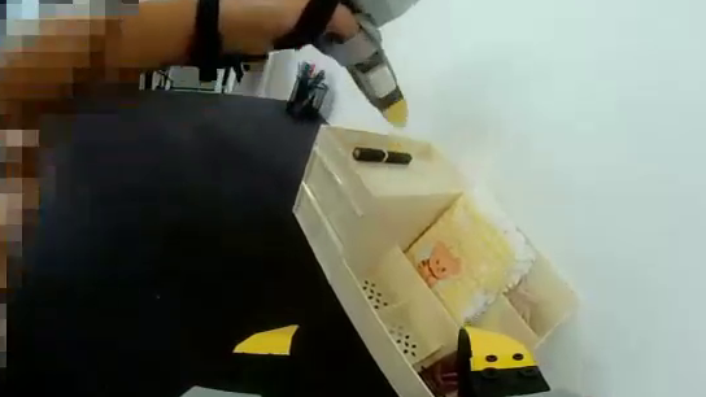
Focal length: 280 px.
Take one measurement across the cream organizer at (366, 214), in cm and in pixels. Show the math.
True size: about 20.2 cm
Edges: (346, 310), (470, 201)
Apparent size = sqrt((470 - 346)^2 + (310 - 201)^2) = 165 px
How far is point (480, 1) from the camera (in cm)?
35.0
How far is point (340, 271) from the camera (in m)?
0.308
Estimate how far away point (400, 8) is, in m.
0.175
